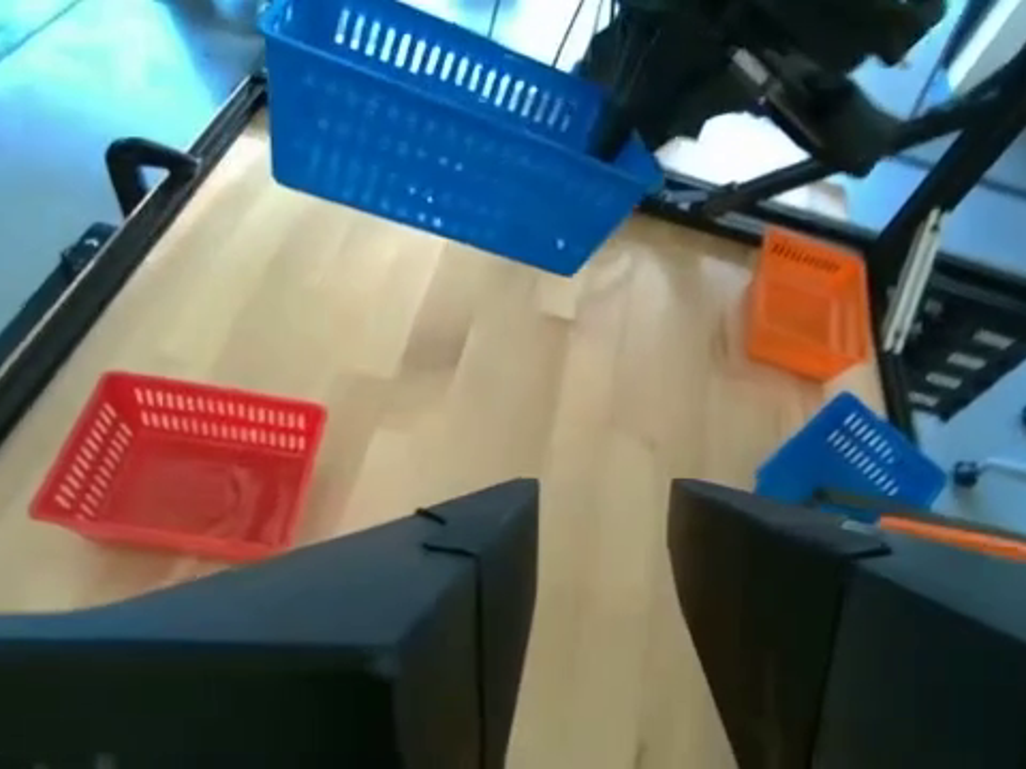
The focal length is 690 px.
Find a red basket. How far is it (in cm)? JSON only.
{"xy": [180, 473], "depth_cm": 50.2}
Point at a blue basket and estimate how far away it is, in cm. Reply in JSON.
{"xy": [426, 127], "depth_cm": 27.8}
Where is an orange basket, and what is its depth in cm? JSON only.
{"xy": [806, 312], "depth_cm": 75.5}
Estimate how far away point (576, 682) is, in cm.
48.6
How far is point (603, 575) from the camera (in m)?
0.54
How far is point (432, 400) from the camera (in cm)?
60.3
